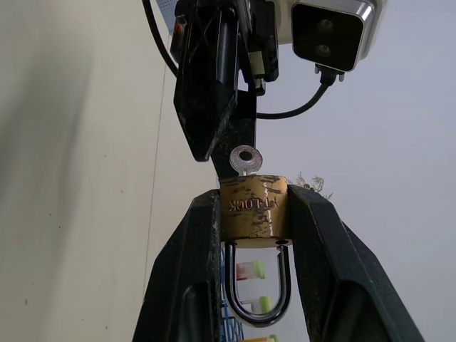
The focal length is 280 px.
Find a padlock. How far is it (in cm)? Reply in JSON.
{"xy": [254, 199], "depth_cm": 9.2}
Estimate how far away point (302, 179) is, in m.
0.850
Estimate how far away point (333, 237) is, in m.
0.067
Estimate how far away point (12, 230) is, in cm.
18.4
